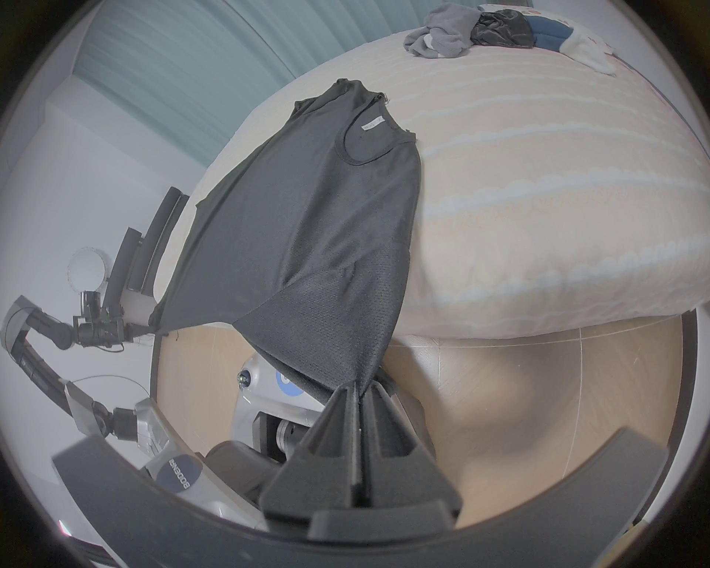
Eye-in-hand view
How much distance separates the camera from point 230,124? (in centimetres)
~137.4 centimeters

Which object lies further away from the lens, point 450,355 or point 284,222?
point 450,355

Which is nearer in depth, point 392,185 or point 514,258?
point 514,258

